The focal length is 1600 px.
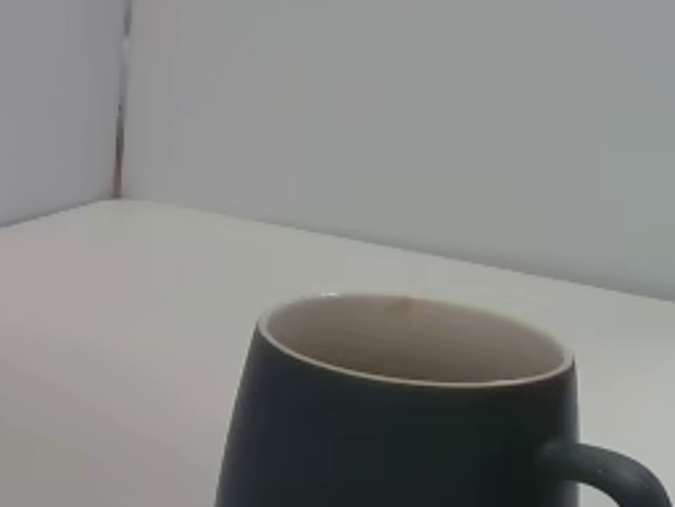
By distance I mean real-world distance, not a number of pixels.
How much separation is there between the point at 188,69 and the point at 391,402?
1.811 feet

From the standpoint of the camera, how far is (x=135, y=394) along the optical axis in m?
0.608

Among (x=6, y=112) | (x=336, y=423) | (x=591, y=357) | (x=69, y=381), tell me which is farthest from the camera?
(x=6, y=112)

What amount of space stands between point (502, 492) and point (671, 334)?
0.397m

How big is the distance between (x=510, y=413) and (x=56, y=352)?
31.4 cm

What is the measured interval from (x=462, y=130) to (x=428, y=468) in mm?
482

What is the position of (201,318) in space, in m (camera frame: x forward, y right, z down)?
(0.715, -0.061, 0.029)

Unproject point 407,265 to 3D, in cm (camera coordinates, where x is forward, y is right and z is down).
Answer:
(84.1, 3.7, 0.6)

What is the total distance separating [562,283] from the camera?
83.0cm

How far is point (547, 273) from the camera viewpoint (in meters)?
0.837

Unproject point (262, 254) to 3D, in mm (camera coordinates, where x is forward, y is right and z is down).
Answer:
(840, -39, 1)

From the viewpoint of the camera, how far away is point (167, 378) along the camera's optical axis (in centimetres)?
62.9

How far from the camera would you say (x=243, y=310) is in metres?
0.736

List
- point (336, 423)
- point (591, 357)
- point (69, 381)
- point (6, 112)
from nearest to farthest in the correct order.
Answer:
1. point (336, 423)
2. point (69, 381)
3. point (591, 357)
4. point (6, 112)

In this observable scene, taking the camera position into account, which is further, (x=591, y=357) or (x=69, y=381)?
(x=591, y=357)

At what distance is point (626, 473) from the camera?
1.211 ft

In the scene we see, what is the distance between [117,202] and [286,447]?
56.2 centimetres

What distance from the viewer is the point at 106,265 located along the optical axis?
0.789 m

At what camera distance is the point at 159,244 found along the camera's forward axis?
841 millimetres

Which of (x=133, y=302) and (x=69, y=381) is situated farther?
(x=133, y=302)

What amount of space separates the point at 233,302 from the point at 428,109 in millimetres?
171

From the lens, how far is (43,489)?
512mm

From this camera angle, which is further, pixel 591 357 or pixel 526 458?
pixel 591 357
